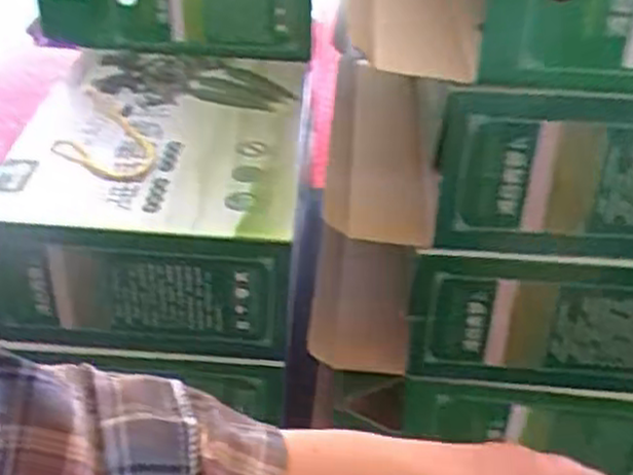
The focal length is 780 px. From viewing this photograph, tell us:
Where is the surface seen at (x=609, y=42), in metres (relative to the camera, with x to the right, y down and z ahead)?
(0.196, -0.130, 0.533)

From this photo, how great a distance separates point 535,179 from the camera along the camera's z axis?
588 millimetres

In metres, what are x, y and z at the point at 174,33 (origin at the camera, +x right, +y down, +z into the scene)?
(-0.167, -0.239, 0.914)

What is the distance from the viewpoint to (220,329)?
2.264 ft

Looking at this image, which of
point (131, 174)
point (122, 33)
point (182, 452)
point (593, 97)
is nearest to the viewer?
point (182, 452)

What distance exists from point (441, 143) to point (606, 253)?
15.6 centimetres

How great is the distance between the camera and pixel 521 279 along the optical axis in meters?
0.634

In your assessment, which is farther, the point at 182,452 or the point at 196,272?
the point at 196,272

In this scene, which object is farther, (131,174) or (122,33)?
(122,33)

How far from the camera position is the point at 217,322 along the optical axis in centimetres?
68.5

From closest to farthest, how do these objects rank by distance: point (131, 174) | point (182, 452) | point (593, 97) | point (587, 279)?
1. point (182, 452)
2. point (593, 97)
3. point (587, 279)
4. point (131, 174)

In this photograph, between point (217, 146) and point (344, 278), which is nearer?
point (344, 278)

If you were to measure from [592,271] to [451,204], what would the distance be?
125 mm

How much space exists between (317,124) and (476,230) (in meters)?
0.827

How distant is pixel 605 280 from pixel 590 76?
6.65 inches

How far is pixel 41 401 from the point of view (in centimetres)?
34.0

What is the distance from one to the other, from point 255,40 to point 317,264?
0.375 meters

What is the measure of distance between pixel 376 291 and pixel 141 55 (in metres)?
0.438

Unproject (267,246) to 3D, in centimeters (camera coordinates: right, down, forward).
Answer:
(-4.0, 0.7, 63.7)

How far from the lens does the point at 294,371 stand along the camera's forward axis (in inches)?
28.38

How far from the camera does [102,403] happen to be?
363 mm

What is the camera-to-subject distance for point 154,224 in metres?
0.645

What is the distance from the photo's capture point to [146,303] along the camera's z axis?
672mm
